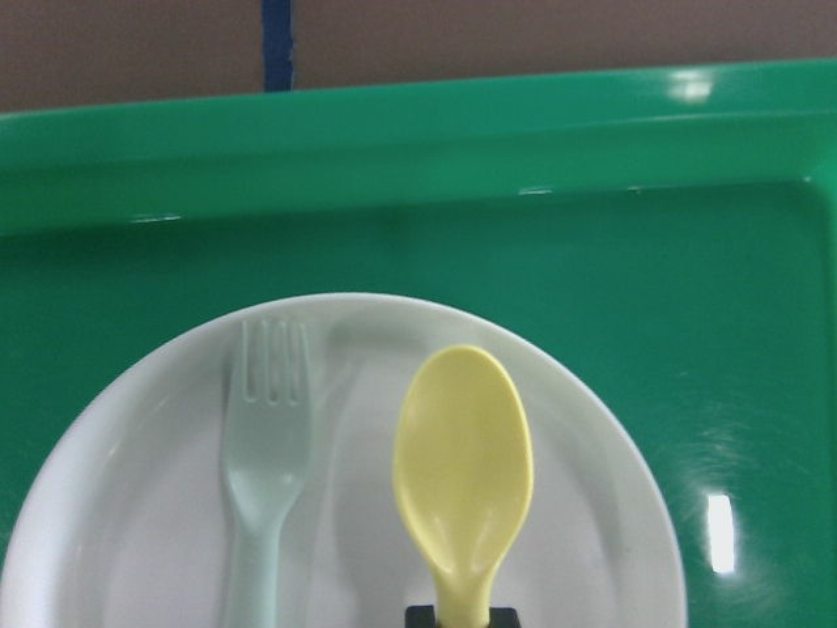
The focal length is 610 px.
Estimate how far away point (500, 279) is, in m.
0.185
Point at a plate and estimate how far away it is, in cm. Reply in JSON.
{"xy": [600, 522], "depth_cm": 17.9}
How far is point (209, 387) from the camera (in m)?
0.173
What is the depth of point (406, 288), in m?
0.185
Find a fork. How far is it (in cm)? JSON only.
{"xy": [267, 445], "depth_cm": 17.4}
